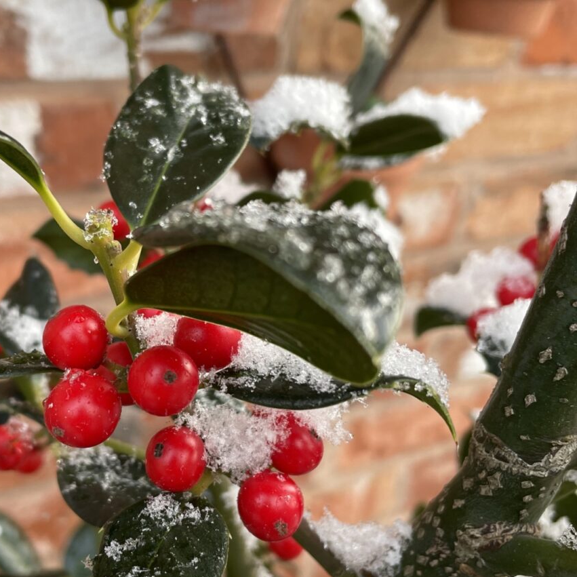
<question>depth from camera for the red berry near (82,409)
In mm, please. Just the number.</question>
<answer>150</answer>
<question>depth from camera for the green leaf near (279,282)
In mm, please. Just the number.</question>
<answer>129</answer>
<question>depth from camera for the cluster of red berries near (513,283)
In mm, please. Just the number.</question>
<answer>210</answer>
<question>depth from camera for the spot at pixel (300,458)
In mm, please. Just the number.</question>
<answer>160</answer>
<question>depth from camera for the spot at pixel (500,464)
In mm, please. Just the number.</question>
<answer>157</answer>
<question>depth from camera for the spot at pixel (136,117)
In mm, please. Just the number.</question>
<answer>166</answer>
